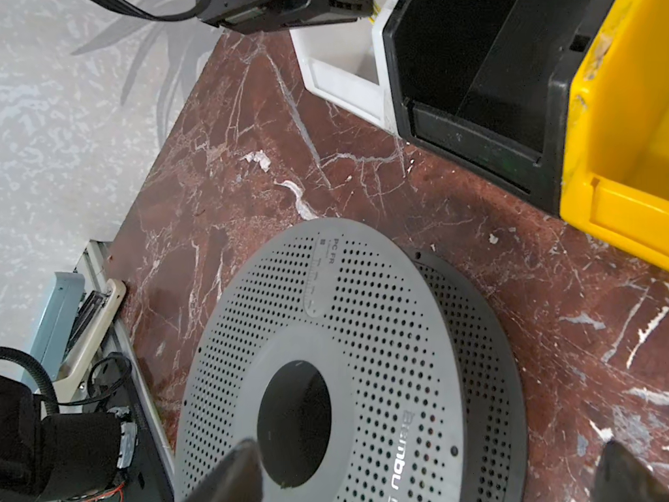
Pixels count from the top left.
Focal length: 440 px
Prompt: What is the direct line distance between the grey perforated spool at column 348, row 396 and pixel column 4, row 431? No need to be exact. Spell it out.
Response: thirty centimetres

Prompt: What is the direct line distance between pixel column 602, row 65 and pixel column 309, row 292? No need to be exact. Spell it out.
Response: eighteen centimetres

Prompt: What is the direct line distance between pixel column 322, row 260 and pixel column 113, row 21? No need to be exact. Spell it out.
Response: fifty-one centimetres

Prompt: What is the direct line distance between pixel column 169, row 66 and pixel column 324, row 270? No need to be exact. Spell it out.
Response: fifty-one centimetres

Prompt: Report the depth value at the grey perforated spool at column 348, row 396. No need to be exact. Spell it out.
Response: twenty-two centimetres

Prompt: Which is the more distant of pixel column 309, row 292 and pixel column 169, row 66?
Response: pixel column 169, row 66

Prompt: Depth-wise, which is further back, pixel column 322, row 260 or pixel column 4, row 431?
Response: pixel column 4, row 431

Prompt: Identify whichever of pixel column 113, row 21 and pixel column 602, row 65 lies farther from the camera.
Response: pixel column 113, row 21

